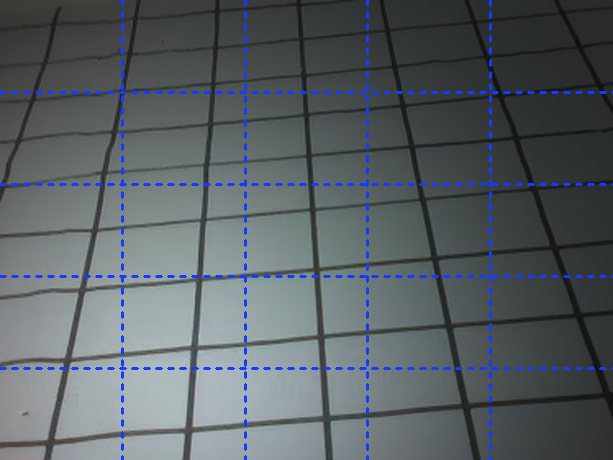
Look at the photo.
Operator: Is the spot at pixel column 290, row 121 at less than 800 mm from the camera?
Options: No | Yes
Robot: Yes
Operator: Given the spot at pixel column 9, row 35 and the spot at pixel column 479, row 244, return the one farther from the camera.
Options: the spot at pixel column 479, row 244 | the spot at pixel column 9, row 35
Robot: the spot at pixel column 9, row 35
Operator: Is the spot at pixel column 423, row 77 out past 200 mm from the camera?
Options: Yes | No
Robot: Yes
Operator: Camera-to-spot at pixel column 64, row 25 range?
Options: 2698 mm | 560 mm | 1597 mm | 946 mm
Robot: 560 mm
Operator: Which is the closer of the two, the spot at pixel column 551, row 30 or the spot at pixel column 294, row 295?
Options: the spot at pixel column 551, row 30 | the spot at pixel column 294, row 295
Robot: the spot at pixel column 294, row 295
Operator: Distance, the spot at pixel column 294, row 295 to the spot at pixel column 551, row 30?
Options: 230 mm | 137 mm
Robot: 230 mm
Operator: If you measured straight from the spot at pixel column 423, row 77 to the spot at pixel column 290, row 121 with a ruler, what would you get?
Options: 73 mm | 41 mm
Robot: 73 mm
